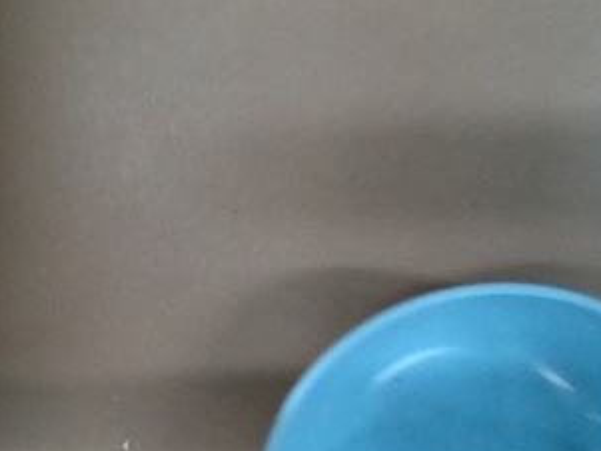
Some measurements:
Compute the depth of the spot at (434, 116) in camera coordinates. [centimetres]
Estimated at 25.9cm.
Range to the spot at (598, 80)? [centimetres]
It's roughly 25.9cm from the lens.
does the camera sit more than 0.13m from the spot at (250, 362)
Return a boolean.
True
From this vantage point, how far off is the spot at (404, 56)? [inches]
Roughly 10.1in from the viewpoint.
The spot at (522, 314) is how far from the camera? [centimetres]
About 24.6cm from the camera.
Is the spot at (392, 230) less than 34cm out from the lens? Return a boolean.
True
